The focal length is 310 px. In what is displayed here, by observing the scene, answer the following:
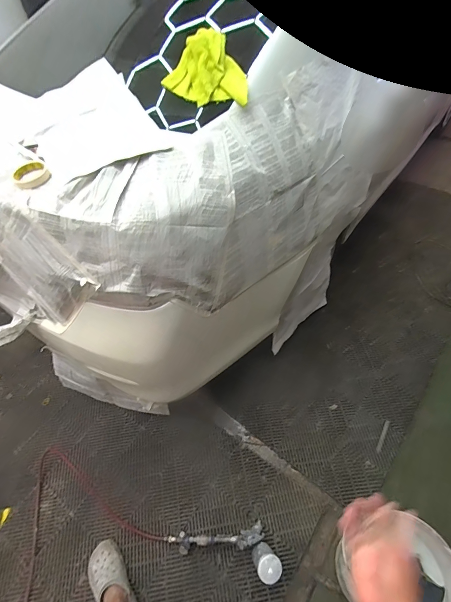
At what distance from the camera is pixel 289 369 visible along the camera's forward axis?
60.32 inches

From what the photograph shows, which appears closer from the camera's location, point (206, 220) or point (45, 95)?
point (206, 220)

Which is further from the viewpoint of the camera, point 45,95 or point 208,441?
point 208,441

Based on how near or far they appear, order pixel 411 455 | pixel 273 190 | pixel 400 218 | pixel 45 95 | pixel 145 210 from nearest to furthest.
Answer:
pixel 145 210
pixel 273 190
pixel 45 95
pixel 411 455
pixel 400 218

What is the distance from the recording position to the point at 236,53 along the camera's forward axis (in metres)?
1.40

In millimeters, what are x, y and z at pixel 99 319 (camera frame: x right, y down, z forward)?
(-374, 53, 922)

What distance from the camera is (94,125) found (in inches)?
32.72

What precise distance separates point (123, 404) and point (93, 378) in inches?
7.46

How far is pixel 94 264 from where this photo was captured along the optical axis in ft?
2.42

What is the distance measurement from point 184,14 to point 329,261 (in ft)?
5.11

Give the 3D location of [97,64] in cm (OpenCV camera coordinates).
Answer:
(-39.7, -73.0, 96.6)

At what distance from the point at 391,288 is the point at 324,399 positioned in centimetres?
83.5

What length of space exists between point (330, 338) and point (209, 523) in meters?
1.00

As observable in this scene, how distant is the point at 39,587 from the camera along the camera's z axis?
1087mm

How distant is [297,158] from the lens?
3.034ft

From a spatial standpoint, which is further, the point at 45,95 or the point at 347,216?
the point at 347,216

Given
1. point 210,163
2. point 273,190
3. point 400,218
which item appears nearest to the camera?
point 210,163

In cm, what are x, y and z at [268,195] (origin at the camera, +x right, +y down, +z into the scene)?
(12.1, -29.8, 88.8)

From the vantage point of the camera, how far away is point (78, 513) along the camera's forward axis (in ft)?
4.05

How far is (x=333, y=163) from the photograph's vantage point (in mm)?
1057

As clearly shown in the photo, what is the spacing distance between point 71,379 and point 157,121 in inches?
50.13

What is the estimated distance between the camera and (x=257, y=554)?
3.405 ft

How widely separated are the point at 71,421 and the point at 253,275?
3.646 ft
